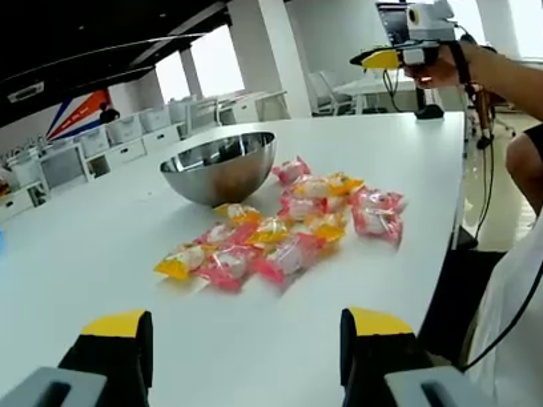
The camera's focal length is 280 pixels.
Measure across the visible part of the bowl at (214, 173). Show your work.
Real span ~ 15.7 cm
Edges: (171, 185), (273, 159)
Span in the image = sqrt((273 - 171)**2 + (185 - 159)**2) = 105 px
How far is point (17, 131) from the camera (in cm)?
519.8
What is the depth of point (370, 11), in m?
3.766
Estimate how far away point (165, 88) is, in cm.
579.2
